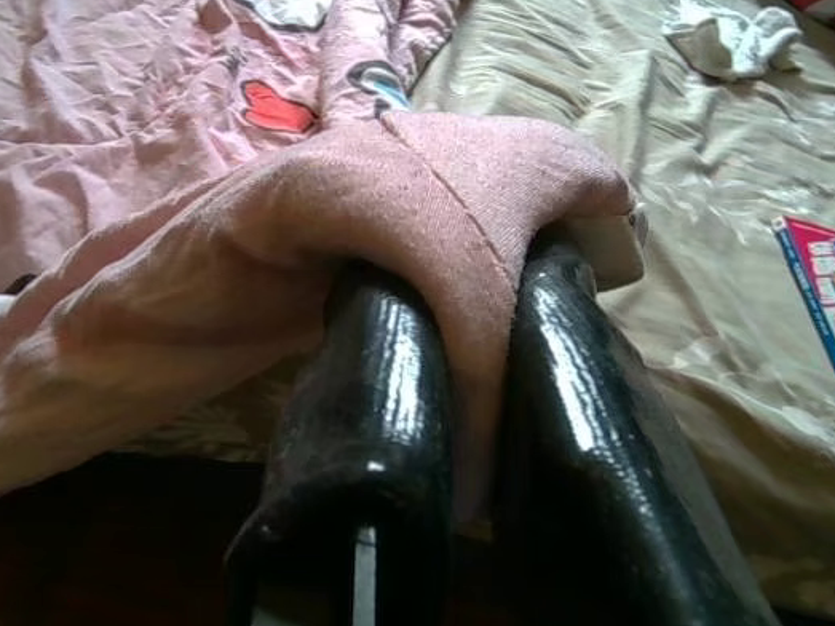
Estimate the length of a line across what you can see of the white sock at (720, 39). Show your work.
Physical size ≈ 16.1 cm
Endpoints: (662, 31), (789, 50)
Size in pixels = √((789 − 662)² + (50 − 31)²) = 128 px
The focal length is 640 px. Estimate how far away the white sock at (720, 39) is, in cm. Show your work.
Depth = focal length × physical size / size in pixels = 640 × 16.1 / 128 = 80.5 cm
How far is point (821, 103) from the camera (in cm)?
75.2
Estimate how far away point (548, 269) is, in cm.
7.1
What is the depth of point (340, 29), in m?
0.550
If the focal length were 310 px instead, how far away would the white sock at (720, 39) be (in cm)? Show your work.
Depth = focal length × physical size / size in pixels = 310 × 16.1 / 128 = 39.0 cm
